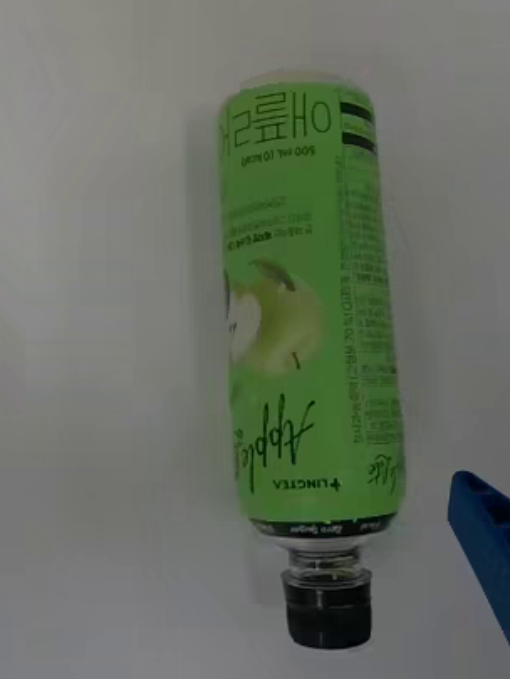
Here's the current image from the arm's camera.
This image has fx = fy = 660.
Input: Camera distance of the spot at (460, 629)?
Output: approx. 278 millimetres
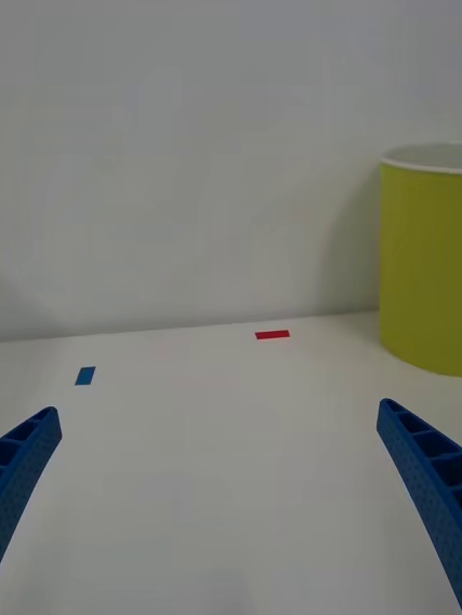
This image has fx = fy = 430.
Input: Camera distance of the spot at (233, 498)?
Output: approx. 358 millimetres
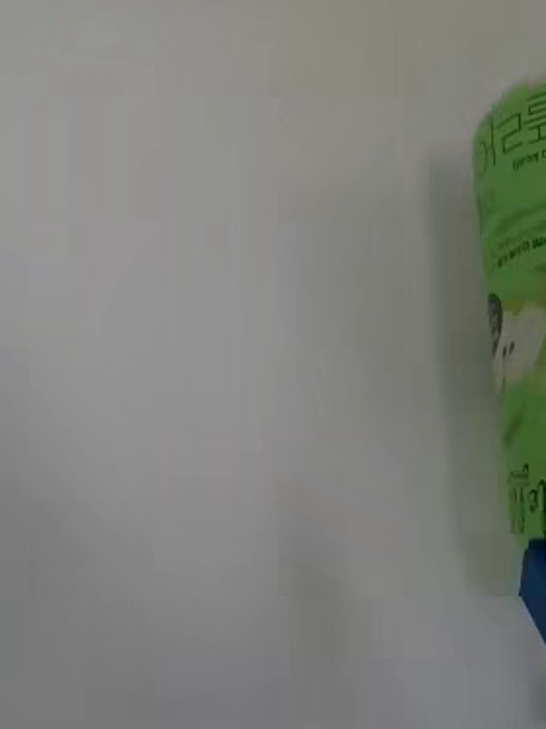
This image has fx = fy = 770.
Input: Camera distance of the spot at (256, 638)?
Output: approx. 255 millimetres
